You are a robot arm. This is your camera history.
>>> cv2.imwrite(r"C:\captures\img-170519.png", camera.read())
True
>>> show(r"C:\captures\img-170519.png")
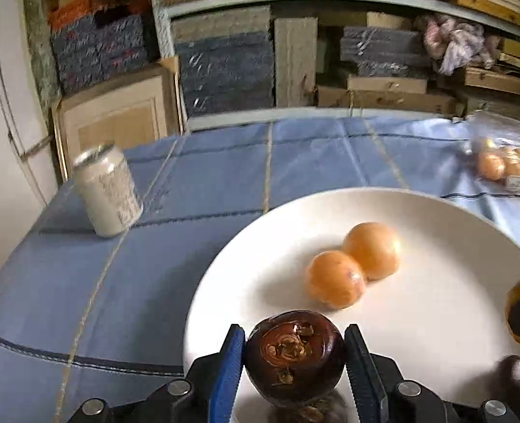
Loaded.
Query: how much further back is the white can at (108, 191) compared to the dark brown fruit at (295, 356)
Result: 0.174 m
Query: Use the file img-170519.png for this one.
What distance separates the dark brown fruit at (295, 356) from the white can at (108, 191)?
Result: 0.252 m
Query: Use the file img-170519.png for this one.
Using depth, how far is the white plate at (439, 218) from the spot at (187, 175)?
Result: 0.298 m
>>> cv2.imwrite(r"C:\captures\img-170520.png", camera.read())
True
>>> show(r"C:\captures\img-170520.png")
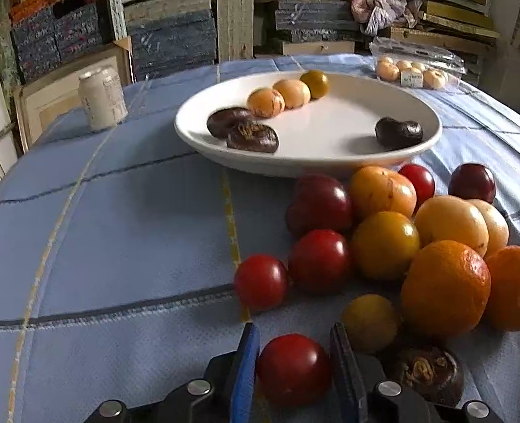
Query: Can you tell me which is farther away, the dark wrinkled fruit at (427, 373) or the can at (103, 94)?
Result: the can
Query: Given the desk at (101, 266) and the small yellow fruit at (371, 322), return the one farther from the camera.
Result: the desk
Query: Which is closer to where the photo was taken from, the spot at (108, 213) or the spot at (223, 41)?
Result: the spot at (108, 213)
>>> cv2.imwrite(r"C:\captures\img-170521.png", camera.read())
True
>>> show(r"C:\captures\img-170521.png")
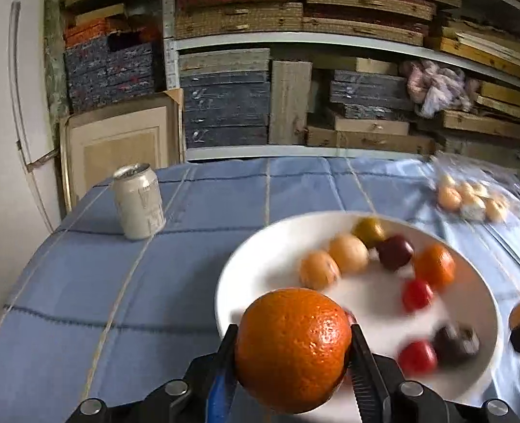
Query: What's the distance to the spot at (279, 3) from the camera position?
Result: 0.998 m
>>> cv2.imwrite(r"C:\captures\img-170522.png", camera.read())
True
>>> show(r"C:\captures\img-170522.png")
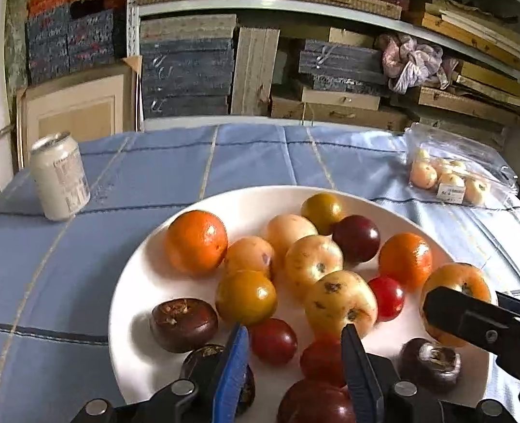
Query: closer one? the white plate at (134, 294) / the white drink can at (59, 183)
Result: the white plate
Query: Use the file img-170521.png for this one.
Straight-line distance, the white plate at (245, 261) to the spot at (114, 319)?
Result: 0.147 m
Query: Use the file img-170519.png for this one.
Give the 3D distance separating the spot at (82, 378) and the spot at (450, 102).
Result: 1.448 m
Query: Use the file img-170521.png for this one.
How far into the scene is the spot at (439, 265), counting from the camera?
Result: 0.237 m
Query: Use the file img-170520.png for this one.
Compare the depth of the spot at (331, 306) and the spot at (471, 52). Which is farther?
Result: the spot at (471, 52)
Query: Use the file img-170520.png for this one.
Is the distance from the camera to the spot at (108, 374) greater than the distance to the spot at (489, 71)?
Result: no
